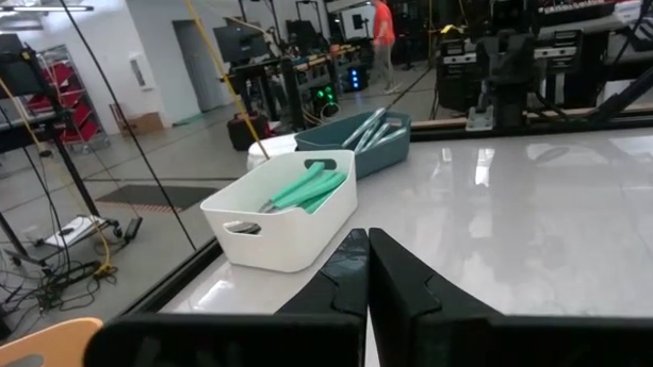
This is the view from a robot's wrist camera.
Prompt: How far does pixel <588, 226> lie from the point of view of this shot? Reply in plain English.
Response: Measured from the camera, pixel <588, 226> is 36.3 centimeters away.

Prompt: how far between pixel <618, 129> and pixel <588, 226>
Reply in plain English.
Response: Measured in 3D, the distance from pixel <618, 129> to pixel <588, 226> is 33.7 centimeters.

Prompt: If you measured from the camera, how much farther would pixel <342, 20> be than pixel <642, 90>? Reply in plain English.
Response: Along the optical axis, pixel <342, 20> is offset behind pixel <642, 90> by 333.6 centimeters.

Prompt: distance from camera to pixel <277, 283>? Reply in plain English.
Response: Pixel <277, 283> has a depth from the camera of 38.5 centimeters.

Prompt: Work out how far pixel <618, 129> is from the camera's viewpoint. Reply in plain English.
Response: In this image, the depth of pixel <618, 129> is roughly 57.8 centimeters.

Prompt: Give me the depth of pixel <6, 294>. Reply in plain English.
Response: Pixel <6, 294> appears at a camera distance of 216.3 centimeters.

